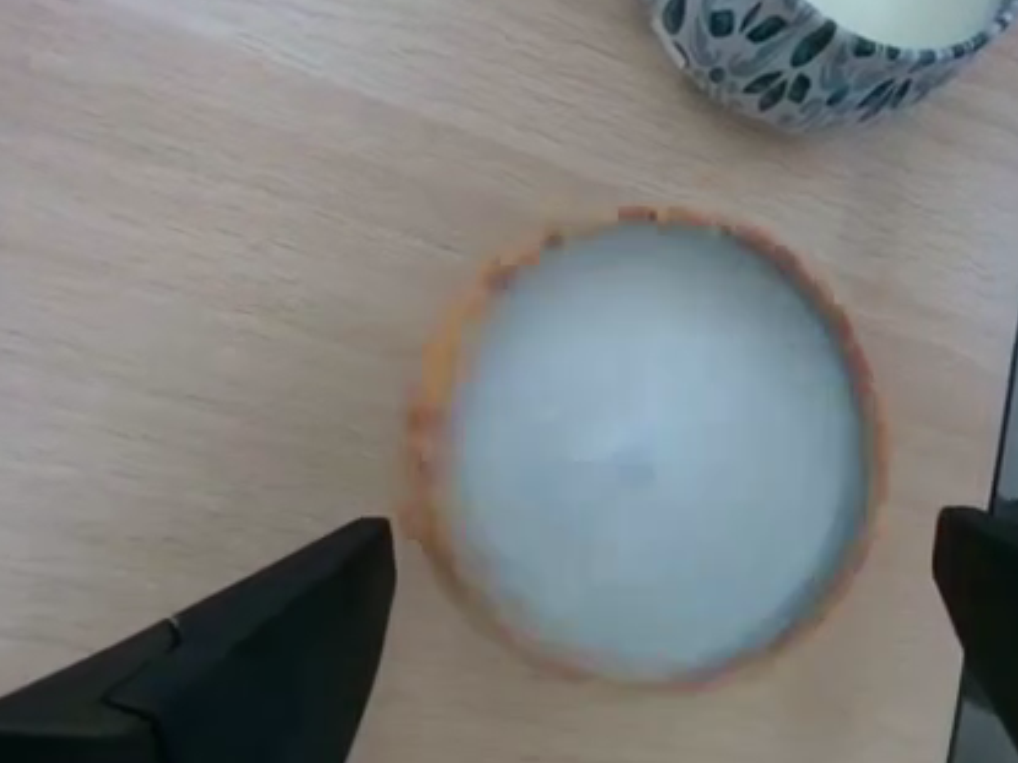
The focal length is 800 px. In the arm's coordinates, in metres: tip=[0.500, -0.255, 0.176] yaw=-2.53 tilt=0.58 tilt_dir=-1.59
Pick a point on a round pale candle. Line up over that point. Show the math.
Round pale candle: pixel (639, 452)
Spot straight below the gripper: (605, 532)
Error right in the image ≈ 0.005 m
Error up in the image ≈ 0.012 m
Image right, in the arm's axes = (cos(yaw), sin(yaw)) = (cos(-2.53), sin(-2.53)) = (-0.819, -0.574)
Image up, in the arm's axes = (-sin(yaw), cos(yaw)) = (0.574, -0.819)
Move = error right · image right + error up · image up = 0.005 · (-0.819, -0.574) + 0.012 · (0.574, -0.819) = (0.003, -0.013) m
Target = tip + move = (0.500, -0.255) + (0.003, -0.013) = (0.503, -0.268) m
Length of the move = √(0.003² + (-0.013)²) = 0.013 m
Already lined up (within 0.02 m)? 0.013 < 0.02, so yes
